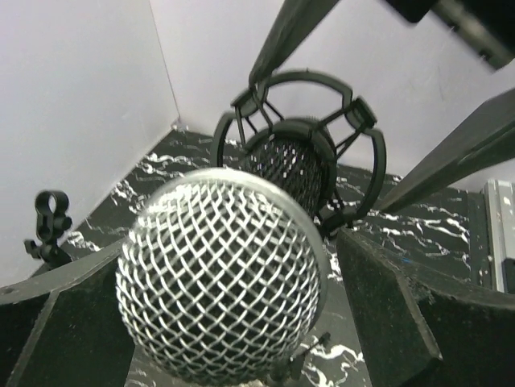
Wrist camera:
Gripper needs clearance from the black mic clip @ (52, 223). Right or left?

right

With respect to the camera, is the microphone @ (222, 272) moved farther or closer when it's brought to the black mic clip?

farther

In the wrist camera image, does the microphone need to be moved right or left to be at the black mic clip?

left

